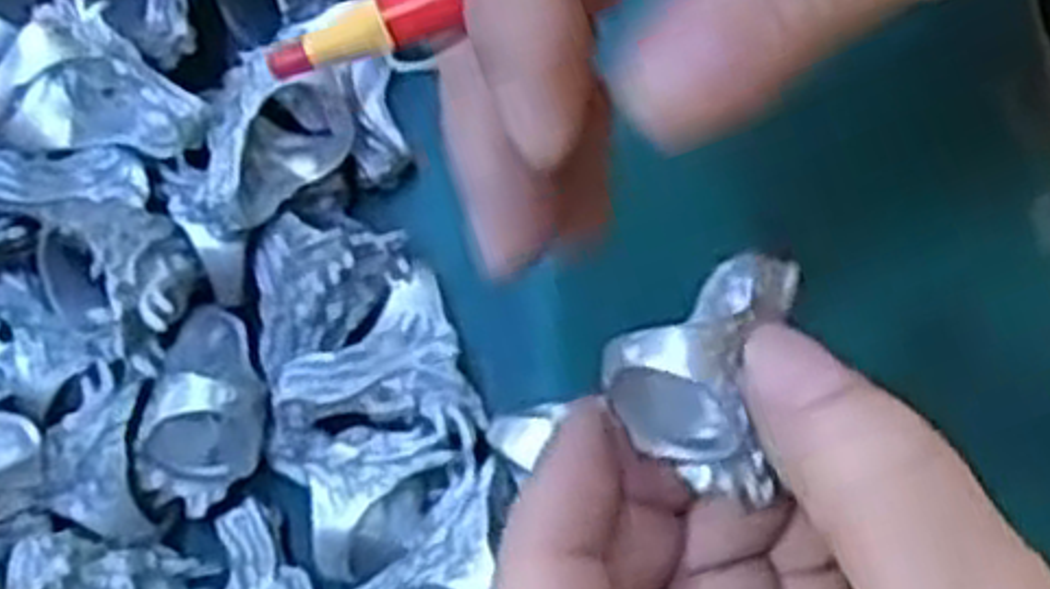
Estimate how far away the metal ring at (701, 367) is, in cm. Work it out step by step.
Edge pixels: (746, 254), (746, 507)
True size: about 3.8 cm
Size in the image = 507 - 254 = 253 px
Focal length: about 1540 px
Distance = focal length * true size / size in the image = 1540 * 3.8 / 253 = 23.1 cm
